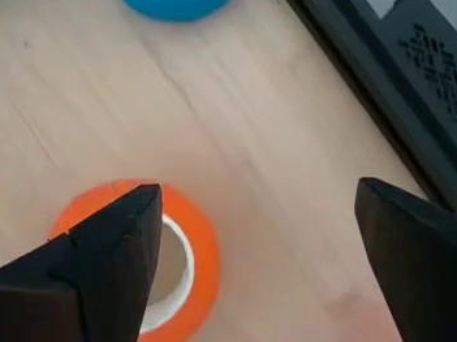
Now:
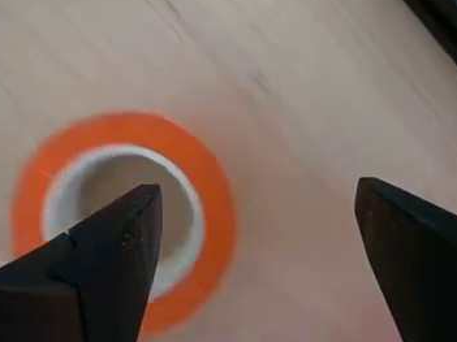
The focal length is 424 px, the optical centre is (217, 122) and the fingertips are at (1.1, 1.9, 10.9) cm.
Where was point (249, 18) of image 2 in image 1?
[243, 111]
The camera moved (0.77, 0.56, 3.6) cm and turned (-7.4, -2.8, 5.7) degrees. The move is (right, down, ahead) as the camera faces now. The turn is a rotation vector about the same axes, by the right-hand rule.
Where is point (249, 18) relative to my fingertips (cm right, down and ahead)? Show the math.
In image 1: (243, 111)
Lens distortion: small
Corrected for the turn = (243, 111) rotated by (7.4, 2.8, -5.7) degrees = (260, 52)
Disparity in y = 52 - 18 = 34 px
Pixels from centre = 52 - 122 = -70 px
Depth = (focal length * move down - pixels from centre * move ahead) / disparity = (424 * 0.56 - (-70) * 3.6) / 34 = (237.44 - (-252)) / 34 = 489.44 / 34 = 14.4 cm
Right of the camera = (x - centre x) * depth / focal length = (249 - 217) * 14.4 / 424 = 1.1 cm
Down from the camera = (y - centre y) * depth / focal length = (18 - 122) * 14.4 / 424 = -3.5 cm
From the fingertips = (right, down, depth) - fingertips = (1.1, -3.5, 14.4) - (1.1, 1.9, 10.9) = (0.0, -5.4, 3.5) cm
Is that point where the fingertips would close? no
